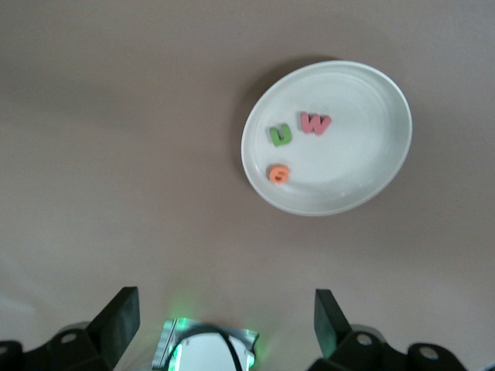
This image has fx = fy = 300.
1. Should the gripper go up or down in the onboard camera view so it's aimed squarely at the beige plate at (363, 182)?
up
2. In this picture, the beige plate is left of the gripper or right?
right
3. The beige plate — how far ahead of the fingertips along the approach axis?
23.5 cm
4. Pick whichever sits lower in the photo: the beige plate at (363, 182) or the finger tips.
the finger tips
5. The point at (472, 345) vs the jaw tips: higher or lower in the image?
lower
